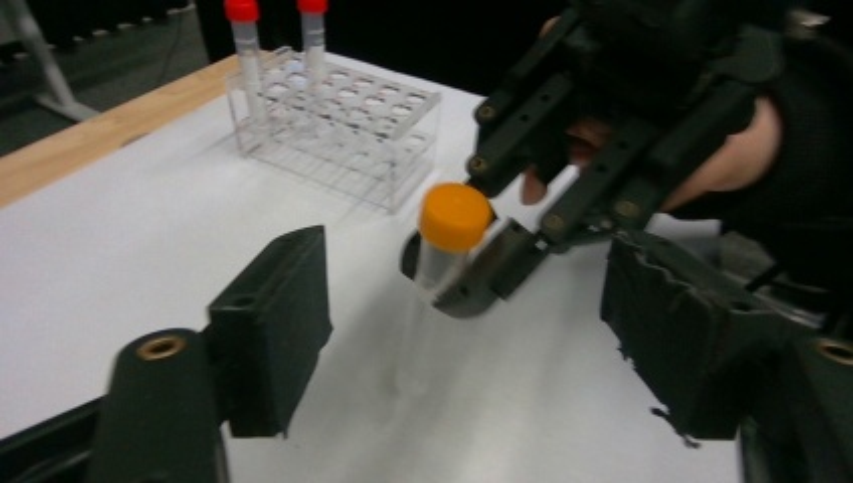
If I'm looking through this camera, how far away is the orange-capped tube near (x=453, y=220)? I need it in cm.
12.9

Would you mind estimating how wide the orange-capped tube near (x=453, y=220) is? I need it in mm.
17

